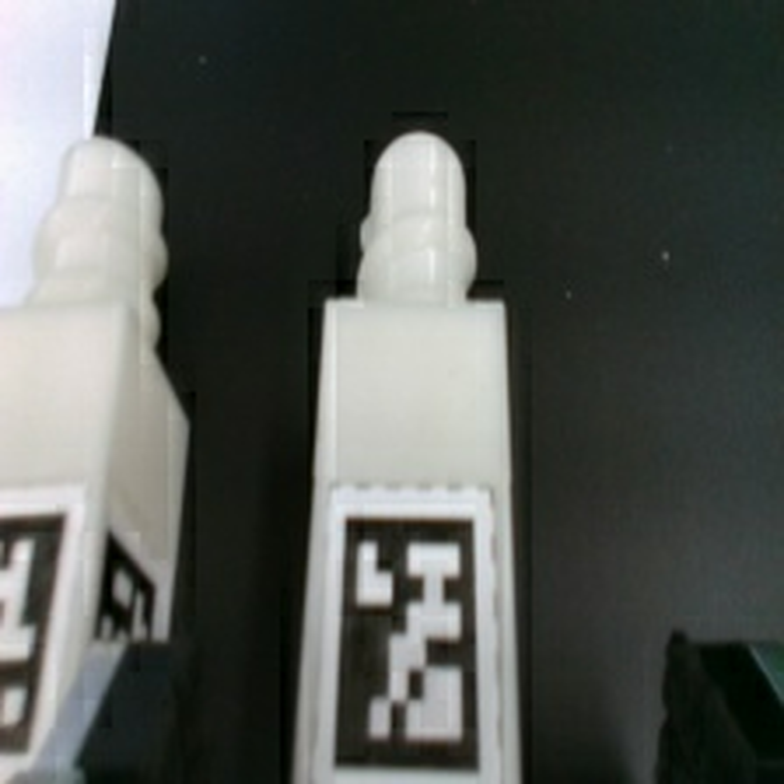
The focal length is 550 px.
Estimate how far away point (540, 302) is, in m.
0.128
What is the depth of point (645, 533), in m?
0.113
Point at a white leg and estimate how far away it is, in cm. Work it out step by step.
Pixel: (421, 456)
Edges: (316, 458), (509, 458)
Size in pixels = 509 - 316 = 193 px
Physical size ~ 3.0 cm
Depth = focal length * physical size / size in pixels = 550 * 3.0 / 193 = 8.5 cm
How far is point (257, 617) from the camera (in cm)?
11.0
